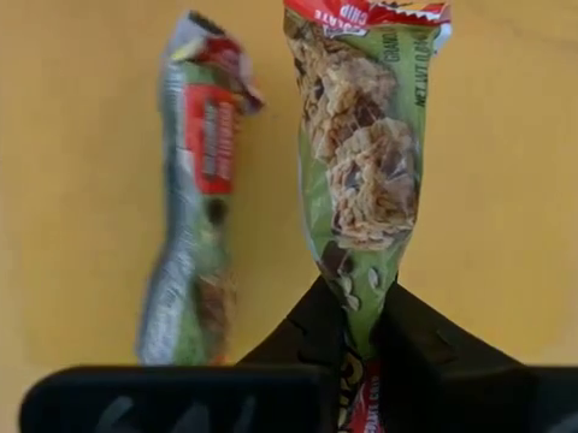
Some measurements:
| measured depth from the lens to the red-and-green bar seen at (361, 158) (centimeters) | 7.3 |
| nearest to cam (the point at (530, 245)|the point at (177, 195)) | point at (177, 195) |
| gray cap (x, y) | Not in view |
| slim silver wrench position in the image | Not in frame |
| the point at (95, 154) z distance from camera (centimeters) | 14.6 |
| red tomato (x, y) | Not in this picture |
